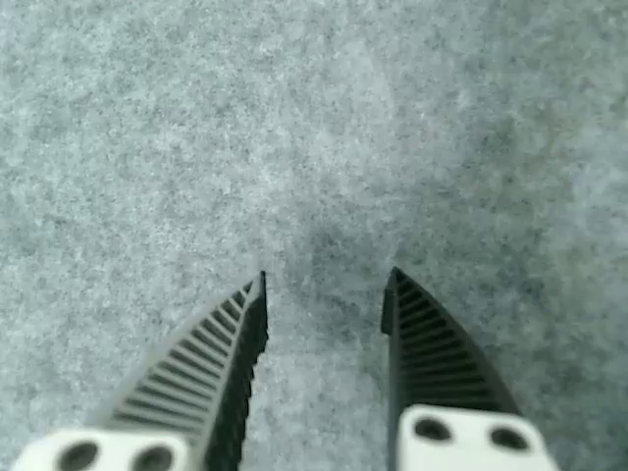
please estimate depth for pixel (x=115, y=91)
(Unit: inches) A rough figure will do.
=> 6 in
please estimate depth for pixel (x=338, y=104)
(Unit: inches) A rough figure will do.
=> 5 in
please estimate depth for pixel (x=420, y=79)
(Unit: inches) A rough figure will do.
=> 5 in
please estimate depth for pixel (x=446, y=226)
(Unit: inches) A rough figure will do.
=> 5 in
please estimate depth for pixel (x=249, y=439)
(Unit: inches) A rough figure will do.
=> 5 in
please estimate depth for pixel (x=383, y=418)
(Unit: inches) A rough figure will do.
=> 5 in
